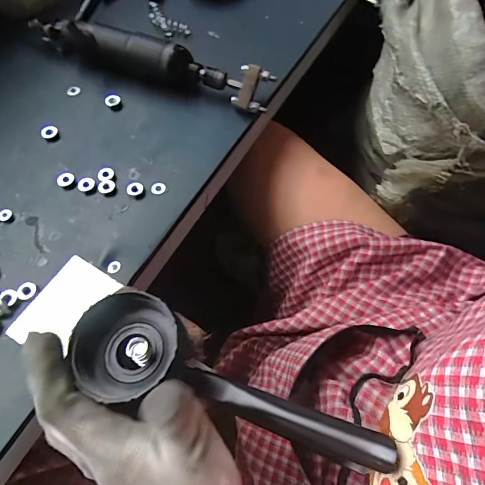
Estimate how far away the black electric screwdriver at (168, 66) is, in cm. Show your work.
Opposite edges: (29, 26), (257, 88)
Actual size parallel to the image plane ≈ 24.8 cm
Size in pixels = √((257 − 29)² + (88 − 26)²) = 236 px
Focal length ≈ 380 px
Depth = focal length × actual size ÷ size in pixels = 380 × 24.8 ÷ 236 = 39.9 cm
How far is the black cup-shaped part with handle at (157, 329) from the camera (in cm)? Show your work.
Opposite edges: (102, 299), (392, 473)
Actual size parallel to the image plane ≈ 20.9 cm
Size in pixels = √((392 − 102)² + (473 − 299)²) = 338 px
Depth = focal length × actual size ÷ size in pixels = 380 × 20.9 ÷ 338 = 23.5 cm
